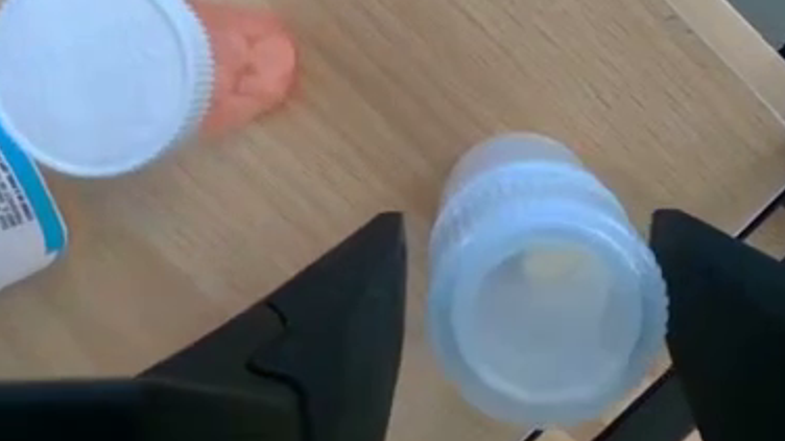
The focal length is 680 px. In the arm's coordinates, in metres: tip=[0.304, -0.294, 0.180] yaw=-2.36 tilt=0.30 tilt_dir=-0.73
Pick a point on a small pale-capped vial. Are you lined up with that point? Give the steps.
Small pale-capped vial: pixel (548, 276)
Spot straight below the gripper: (542, 238)
Error right in the picture ≈ -0.001 m
Error up in the picture ≈ -0.001 m
Picture right, in the arm's axes = (cos(yaw), sin(yaw)) = (cos(-2.36), sin(-2.36)) = (-0.710, -0.704)
Picture up, in the arm's axes = (-sin(yaw), cos(yaw)) = (0.704, -0.710)
Move = error right × picture right + error up × picture up = -0.001 × (-0.710, -0.704) + (-0.001) × (0.704, -0.710) = (0.000, 0.001) m
Target = tip + move = (0.304, -0.294) + (0.000, 0.001) = (0.304, -0.293) m
Distance to move = √(0.000² + 0.001²) = 0.001 m
Lined up (within 0.02 m)? 0.001 < 0.02, so yes
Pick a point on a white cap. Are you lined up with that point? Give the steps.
White cap: pixel (107, 70)
Spot straight below the gripper: (542, 238)
Error right in the picture ≈ -0.055 m
Error up in the picture ≈ 0.026 m
Picture right, in the arm's axes = (cos(yaw), sin(yaw)) = (cos(-2.36), sin(-2.36)) = (-0.710, -0.704)
Picture up, in the arm's axes = (-sin(yaw), cos(yaw)) = (0.704, -0.710)
Move = error right × picture right + error up × picture up = -0.055 × (-0.710, -0.704) + 0.026 × (0.704, -0.710) = (0.057, 0.020) m
Target = tip + move = (0.304, -0.294) + (0.057, 0.020) = (0.361, -0.274) m
Distance to move = √(0.057² + 0.020²) = 0.060 m
Lined up (within 0.02 m)? 0.060 ≥ 0.02, so no
